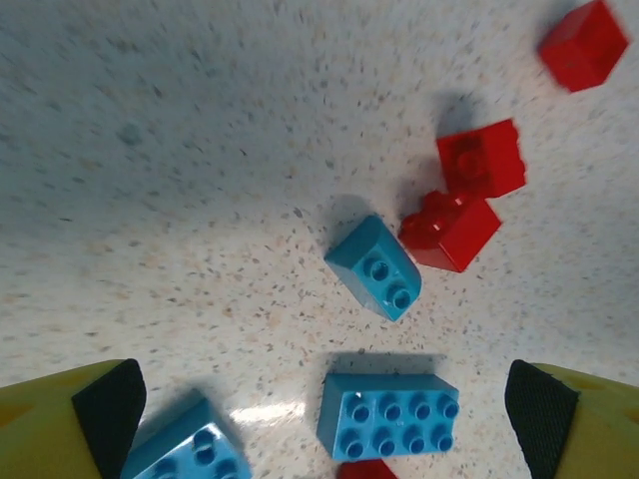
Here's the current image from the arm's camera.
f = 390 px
The gripper lines up with the small blue brick at (373, 267) by moving to the right.
The gripper backs away from the long blue brick at (389, 417) by moving to the left.
In this shot, the vertical image direction of the long blue brick at (389, 417) with respect to the small blue brick at (373, 267) is down.
